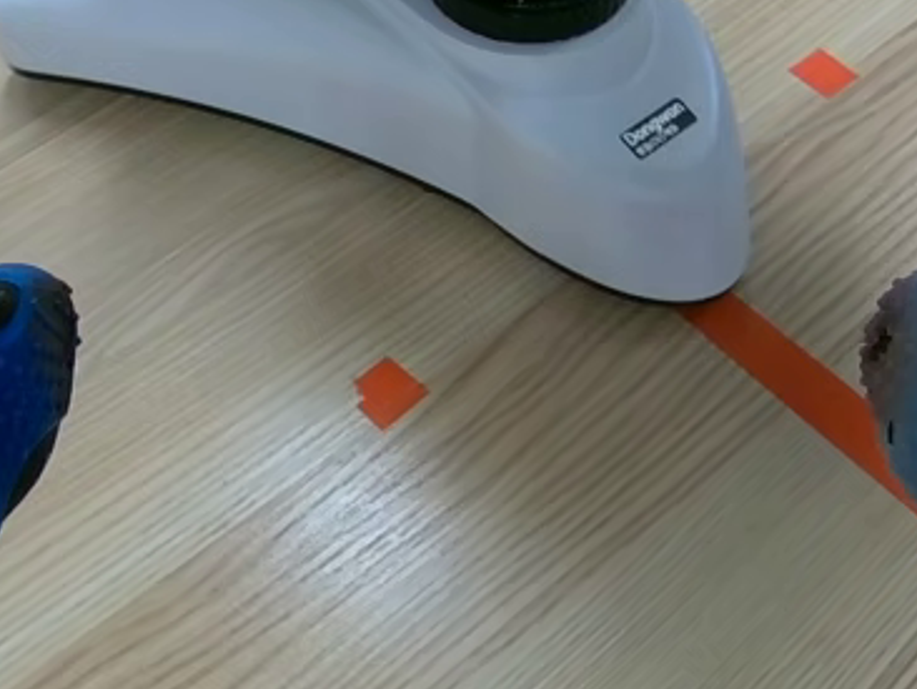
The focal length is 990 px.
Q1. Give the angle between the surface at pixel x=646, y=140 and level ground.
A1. about 21°

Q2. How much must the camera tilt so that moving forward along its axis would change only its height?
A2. about 31°

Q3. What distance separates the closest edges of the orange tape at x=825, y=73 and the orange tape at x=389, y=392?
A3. about 19.7 centimetres

